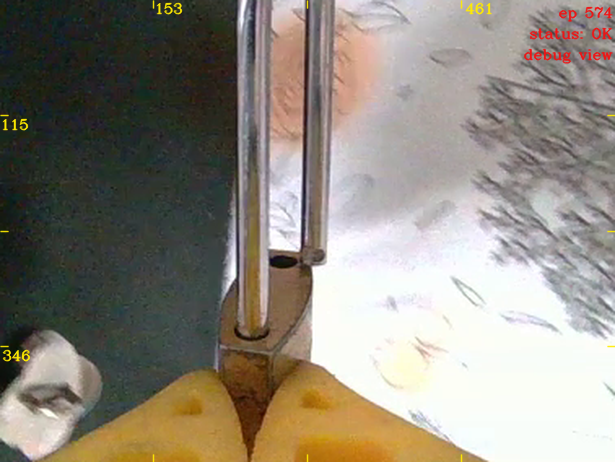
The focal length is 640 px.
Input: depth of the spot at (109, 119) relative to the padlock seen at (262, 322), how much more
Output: I'd say 2.2 cm.
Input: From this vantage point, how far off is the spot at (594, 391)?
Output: That's 12.3 cm.
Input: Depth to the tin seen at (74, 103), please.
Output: Somewhere near 10.7 cm.
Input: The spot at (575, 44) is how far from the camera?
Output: 11.7 cm from the camera.
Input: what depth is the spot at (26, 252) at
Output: Approximately 10.3 cm.
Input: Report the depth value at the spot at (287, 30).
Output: 14.7 cm.
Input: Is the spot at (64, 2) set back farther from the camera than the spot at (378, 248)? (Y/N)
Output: N
